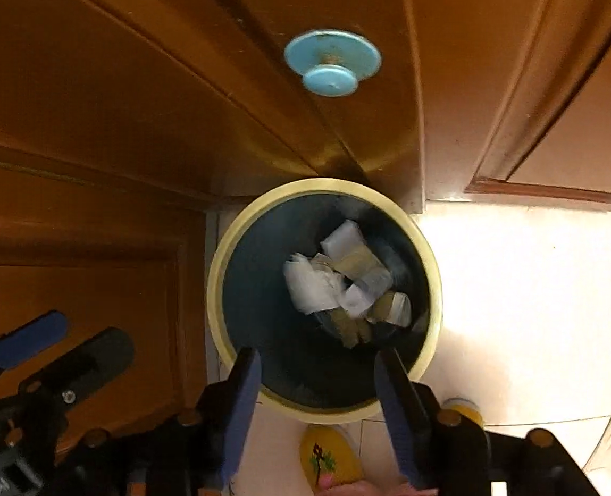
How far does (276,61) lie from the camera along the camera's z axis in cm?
12.8

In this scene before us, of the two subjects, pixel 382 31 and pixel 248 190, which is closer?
pixel 382 31

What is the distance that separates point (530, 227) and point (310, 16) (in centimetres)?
49.1

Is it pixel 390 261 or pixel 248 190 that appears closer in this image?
pixel 248 190

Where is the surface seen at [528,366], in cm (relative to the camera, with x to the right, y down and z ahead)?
(37.1, 19.2, 42.1)

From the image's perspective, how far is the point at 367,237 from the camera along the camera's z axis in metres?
0.456

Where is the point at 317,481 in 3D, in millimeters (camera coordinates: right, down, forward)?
(18, 409, 465)

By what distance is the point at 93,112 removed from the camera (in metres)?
0.167

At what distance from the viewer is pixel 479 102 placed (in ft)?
0.505

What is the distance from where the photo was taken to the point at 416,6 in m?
0.085

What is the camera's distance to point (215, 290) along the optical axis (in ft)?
1.109

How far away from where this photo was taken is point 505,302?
1.451ft

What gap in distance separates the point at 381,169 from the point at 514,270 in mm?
333

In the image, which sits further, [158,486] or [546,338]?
[546,338]

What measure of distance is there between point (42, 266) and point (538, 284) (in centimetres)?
68.5

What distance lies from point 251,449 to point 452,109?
0.673m

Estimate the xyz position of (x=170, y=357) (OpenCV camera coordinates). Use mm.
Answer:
(-220, 173, 472)

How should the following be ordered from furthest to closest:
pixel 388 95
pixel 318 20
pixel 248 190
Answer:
1. pixel 248 190
2. pixel 388 95
3. pixel 318 20

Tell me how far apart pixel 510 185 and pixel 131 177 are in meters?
0.447

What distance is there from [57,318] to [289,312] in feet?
1.160

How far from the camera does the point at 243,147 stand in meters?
0.251

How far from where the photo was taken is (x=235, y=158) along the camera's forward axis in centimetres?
28.1

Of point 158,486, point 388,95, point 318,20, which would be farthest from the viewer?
point 388,95
